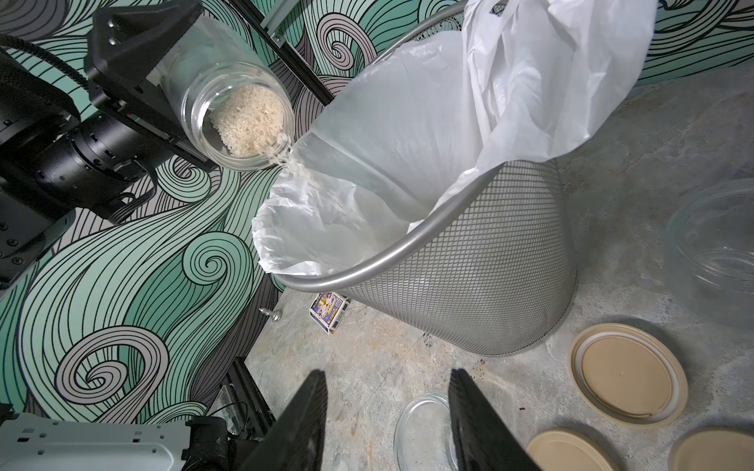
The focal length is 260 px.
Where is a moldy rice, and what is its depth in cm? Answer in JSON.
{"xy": [248, 118], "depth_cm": 21.6}
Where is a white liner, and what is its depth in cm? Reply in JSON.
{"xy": [408, 122], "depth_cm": 33.6}
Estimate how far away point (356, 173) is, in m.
0.343
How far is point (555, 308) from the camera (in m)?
0.275
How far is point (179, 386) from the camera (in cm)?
69.0
